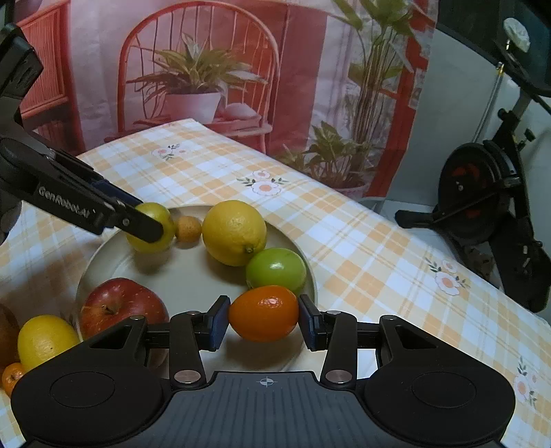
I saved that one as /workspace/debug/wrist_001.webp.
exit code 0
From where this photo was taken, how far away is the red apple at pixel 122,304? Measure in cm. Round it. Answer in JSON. {"answer_cm": 13}
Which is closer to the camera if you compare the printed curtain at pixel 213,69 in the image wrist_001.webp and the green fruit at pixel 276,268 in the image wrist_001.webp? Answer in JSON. {"answer": "green fruit"}
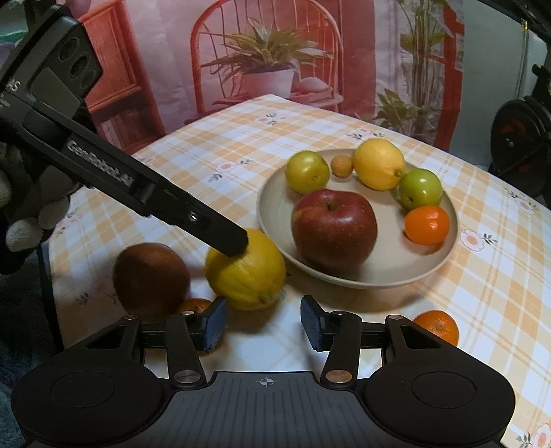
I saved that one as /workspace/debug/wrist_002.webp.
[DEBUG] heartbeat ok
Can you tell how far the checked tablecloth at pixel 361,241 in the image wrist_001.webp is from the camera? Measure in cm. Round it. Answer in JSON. {"answer_cm": 28}
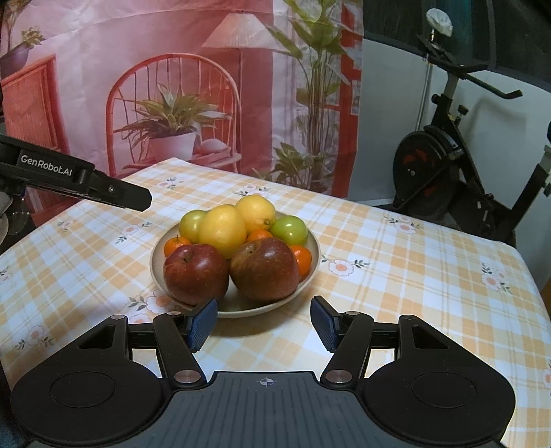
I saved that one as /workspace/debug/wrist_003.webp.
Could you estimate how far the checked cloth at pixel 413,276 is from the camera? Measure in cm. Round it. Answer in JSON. {"answer_cm": 28}
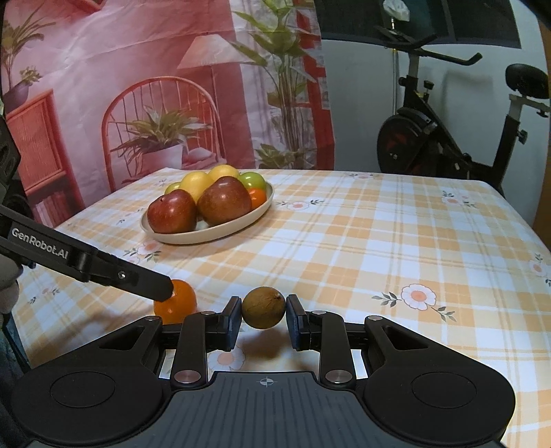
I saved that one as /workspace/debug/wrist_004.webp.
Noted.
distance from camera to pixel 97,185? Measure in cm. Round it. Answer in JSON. {"answer_cm": 71}
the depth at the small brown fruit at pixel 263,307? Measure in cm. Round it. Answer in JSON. {"answer_cm": 13}
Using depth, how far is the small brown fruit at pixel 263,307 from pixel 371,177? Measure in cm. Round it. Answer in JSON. {"answer_cm": 38}
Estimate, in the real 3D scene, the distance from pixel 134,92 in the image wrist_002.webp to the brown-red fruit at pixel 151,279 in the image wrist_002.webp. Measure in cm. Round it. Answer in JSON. {"answer_cm": 64}
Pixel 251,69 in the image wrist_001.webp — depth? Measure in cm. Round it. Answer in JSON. {"answer_cm": 54}
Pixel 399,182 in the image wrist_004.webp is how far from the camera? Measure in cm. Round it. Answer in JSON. {"answer_cm": 39}
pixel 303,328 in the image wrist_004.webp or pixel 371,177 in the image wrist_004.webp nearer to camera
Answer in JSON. {"answer": "pixel 303,328 in the image wrist_004.webp"}
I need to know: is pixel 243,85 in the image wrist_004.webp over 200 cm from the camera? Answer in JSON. {"answer": false}
